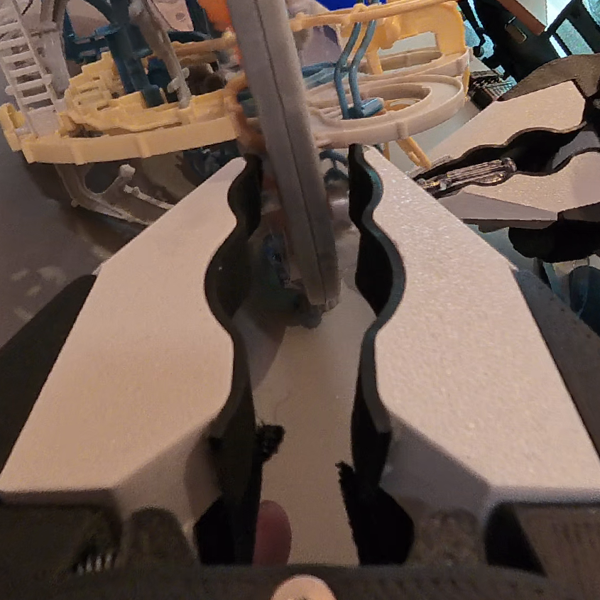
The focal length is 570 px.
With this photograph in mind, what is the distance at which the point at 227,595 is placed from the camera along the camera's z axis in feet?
0.180

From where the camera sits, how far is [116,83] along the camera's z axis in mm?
148

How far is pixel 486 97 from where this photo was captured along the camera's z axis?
0.506 m

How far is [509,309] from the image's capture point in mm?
87

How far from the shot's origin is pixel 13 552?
6.2 centimetres

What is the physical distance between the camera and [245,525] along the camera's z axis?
194mm
